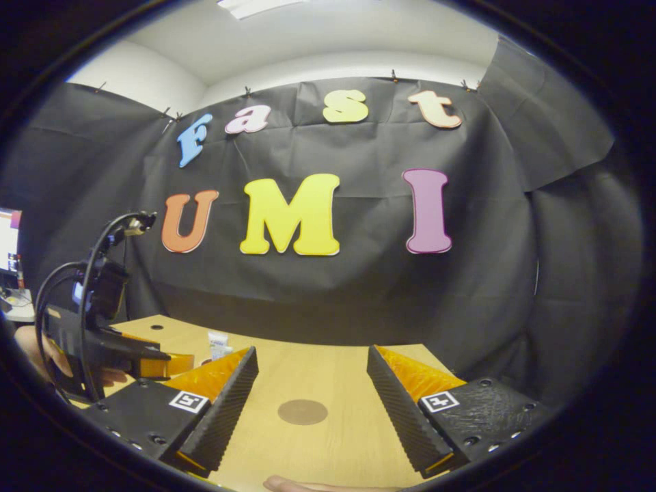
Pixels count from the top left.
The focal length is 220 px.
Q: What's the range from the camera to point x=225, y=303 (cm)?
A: That's 72.0 centimeters.
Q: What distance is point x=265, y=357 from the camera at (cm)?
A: About 54.7 centimeters.
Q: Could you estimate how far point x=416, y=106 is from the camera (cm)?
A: 73.1 centimeters or so.
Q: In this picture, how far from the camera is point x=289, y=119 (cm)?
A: Depth: 84.0 centimeters.
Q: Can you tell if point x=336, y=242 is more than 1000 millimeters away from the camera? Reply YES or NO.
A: NO
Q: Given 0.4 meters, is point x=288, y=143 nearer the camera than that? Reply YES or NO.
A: NO
